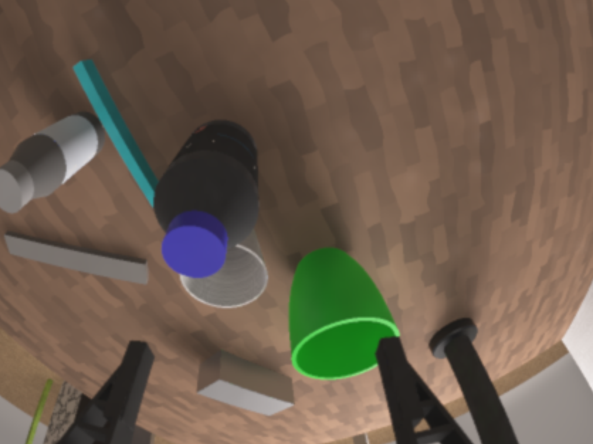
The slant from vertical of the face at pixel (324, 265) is 11°.
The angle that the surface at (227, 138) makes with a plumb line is 0°.
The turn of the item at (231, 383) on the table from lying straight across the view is 45°.
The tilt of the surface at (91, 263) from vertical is 89°.
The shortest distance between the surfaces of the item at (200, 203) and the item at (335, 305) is 88 millimetres.
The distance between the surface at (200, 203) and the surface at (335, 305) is 134 millimetres.
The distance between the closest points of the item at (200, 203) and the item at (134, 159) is 31 millimetres.
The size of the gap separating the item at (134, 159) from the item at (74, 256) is 55 millimetres.
